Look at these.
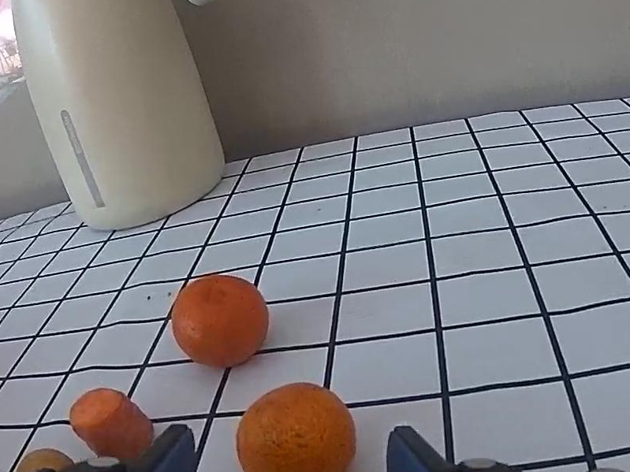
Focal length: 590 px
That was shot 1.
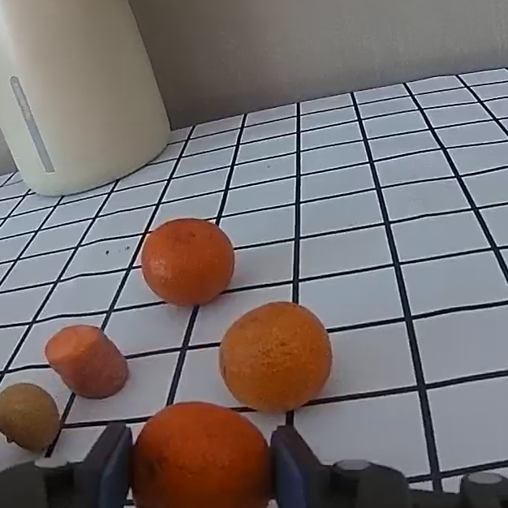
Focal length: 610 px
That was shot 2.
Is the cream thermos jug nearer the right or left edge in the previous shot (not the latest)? Left.
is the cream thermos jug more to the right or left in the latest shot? Left.
